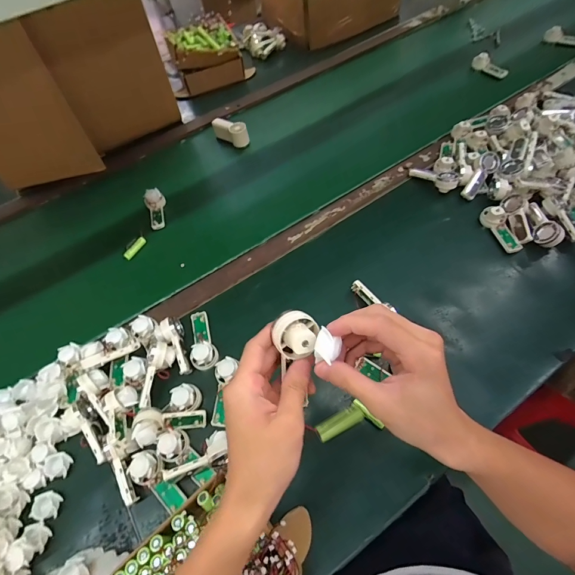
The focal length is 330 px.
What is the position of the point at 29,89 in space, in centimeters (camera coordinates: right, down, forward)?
(-44.2, -33.9, 56.8)

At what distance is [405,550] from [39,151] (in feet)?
3.116

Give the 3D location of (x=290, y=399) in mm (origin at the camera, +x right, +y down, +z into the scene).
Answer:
(2, 87, 258)

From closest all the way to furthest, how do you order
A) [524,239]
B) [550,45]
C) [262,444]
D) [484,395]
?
1. [262,444]
2. [484,395]
3. [524,239]
4. [550,45]

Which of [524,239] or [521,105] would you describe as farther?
[521,105]

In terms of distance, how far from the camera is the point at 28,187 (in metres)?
0.706

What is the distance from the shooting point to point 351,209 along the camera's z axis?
25.25 inches

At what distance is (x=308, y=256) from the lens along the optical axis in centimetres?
71.2

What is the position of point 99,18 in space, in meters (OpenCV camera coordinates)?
(-0.359, -0.515, 0.635)

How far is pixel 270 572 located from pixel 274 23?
4.239ft

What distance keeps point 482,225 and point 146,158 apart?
74.3 centimetres

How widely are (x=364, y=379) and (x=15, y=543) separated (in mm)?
448

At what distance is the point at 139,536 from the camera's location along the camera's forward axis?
404 mm

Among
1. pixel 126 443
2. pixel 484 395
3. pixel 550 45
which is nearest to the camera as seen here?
pixel 126 443

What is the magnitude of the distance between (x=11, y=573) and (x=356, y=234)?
67.7 centimetres

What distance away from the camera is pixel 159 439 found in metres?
0.427

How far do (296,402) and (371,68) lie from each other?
0.974 metres

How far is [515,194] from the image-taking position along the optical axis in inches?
22.74

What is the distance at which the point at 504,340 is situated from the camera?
1.593 feet

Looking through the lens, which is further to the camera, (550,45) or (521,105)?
(550,45)

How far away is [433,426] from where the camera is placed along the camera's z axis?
25.3cm

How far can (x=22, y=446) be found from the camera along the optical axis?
444 millimetres

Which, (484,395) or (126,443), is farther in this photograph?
(484,395)
